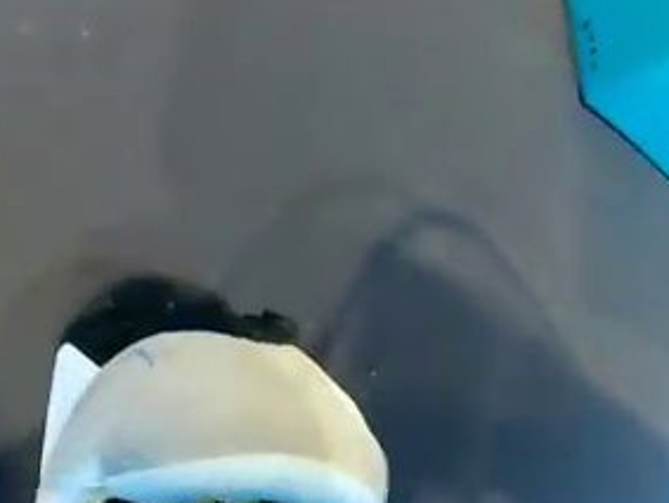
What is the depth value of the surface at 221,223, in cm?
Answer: Approximately 18.8 cm
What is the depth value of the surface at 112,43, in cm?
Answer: Approximately 18.2 cm
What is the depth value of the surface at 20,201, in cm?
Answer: Approximately 15.7 cm
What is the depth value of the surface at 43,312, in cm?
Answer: Approximately 15.4 cm
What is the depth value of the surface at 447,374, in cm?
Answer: Approximately 22.2 cm
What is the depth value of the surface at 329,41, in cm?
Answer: Approximately 22.8 cm
